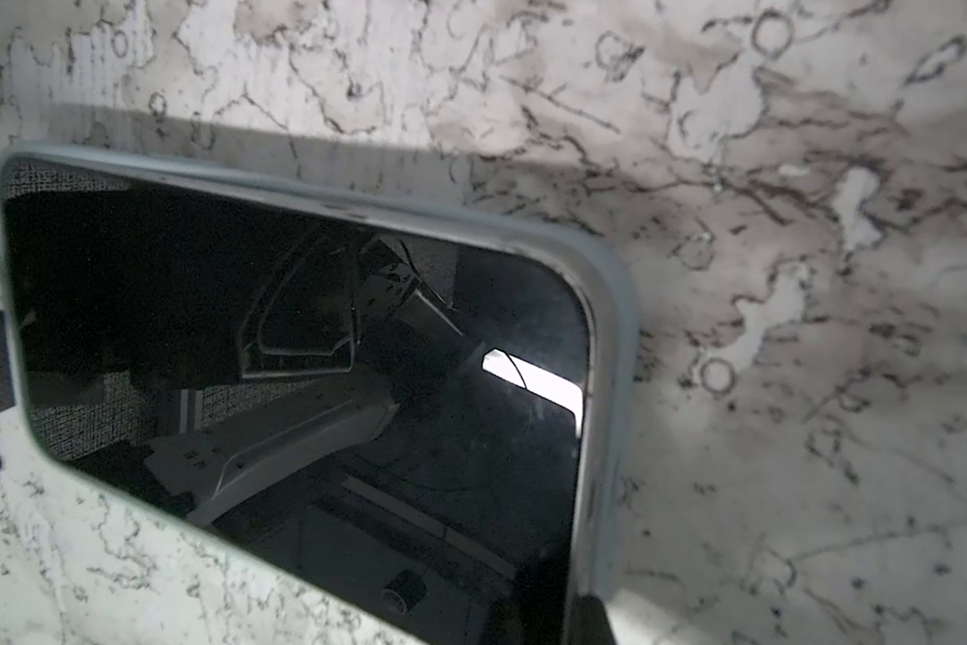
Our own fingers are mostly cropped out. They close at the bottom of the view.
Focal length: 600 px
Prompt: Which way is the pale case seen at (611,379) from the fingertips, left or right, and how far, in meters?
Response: 0.011 m to the right

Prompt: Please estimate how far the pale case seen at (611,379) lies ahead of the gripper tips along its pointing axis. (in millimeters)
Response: 18 mm

